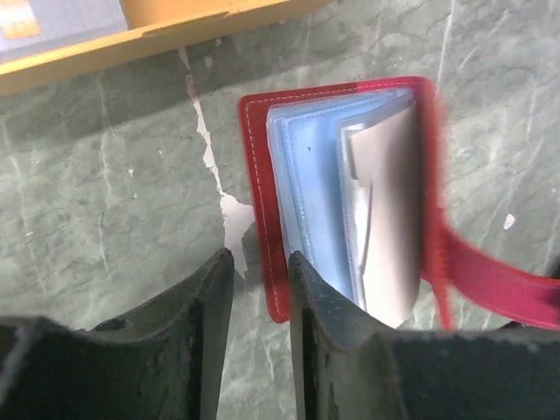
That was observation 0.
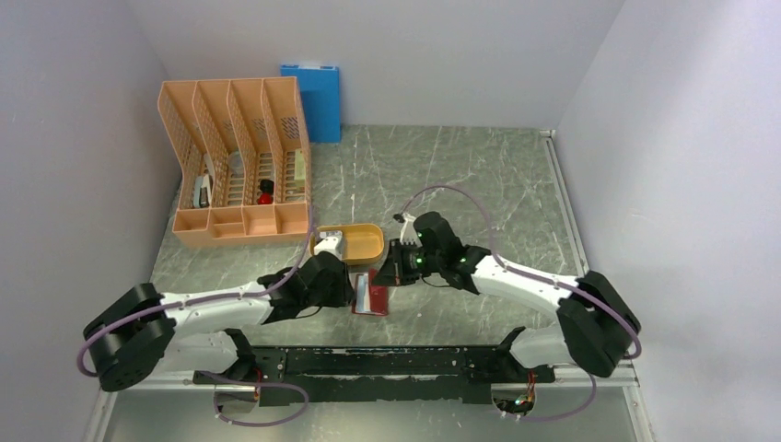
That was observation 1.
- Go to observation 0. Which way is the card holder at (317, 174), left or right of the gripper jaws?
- Right, judging by the image.
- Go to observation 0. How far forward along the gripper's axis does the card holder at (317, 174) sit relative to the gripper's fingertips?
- Around 0.032 m to go.
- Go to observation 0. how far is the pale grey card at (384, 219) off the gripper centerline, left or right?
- My estimate is 0.054 m to the right.
